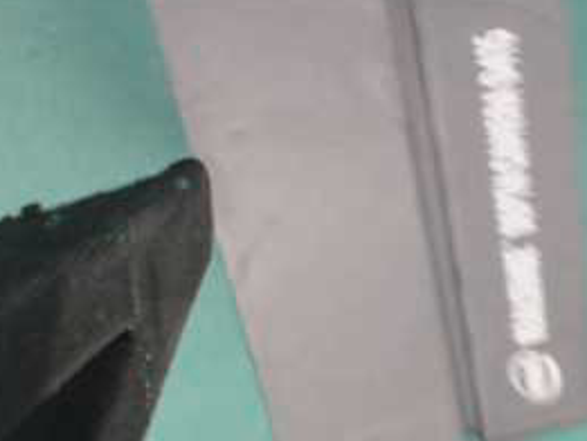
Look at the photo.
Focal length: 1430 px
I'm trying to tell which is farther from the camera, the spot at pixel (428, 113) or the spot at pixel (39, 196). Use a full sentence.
From the camera's viewpoint, the farther of the spot at pixel (428, 113) and the spot at pixel (39, 196) is the spot at pixel (39, 196).
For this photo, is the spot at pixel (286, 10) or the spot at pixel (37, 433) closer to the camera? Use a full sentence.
Of the spot at pixel (286, 10) and the spot at pixel (37, 433), the one in front from the camera's view is the spot at pixel (37, 433).
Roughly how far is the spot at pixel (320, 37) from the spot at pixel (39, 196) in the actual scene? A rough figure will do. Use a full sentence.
The actual distance between the spot at pixel (320, 37) and the spot at pixel (39, 196) is close to 14cm.
